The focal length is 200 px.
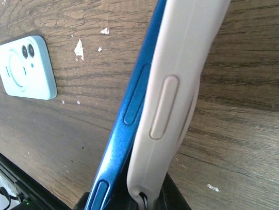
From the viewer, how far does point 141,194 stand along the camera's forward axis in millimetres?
66

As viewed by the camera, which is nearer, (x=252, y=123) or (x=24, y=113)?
(x=252, y=123)

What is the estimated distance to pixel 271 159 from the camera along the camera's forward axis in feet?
0.370

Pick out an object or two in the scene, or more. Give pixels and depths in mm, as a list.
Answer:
- white case (186, 47): 45 mm

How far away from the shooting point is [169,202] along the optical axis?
0.061 m

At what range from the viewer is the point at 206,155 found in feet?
0.459

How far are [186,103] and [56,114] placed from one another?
24.9cm

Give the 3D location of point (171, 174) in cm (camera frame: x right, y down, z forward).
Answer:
(2.7, 5.8, 16.6)

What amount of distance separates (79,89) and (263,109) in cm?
17.2

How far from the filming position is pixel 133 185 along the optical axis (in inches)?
2.45

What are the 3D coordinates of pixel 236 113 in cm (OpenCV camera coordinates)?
(5.8, 0.5, 11.8)

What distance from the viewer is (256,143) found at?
0.380 ft

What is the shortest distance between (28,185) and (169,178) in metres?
0.474

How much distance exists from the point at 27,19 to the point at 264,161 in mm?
280

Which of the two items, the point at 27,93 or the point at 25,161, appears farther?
the point at 25,161

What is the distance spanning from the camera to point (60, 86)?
24.1 cm

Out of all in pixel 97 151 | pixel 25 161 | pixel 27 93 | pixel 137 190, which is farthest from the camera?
pixel 25 161

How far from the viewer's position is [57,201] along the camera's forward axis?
38.1 centimetres
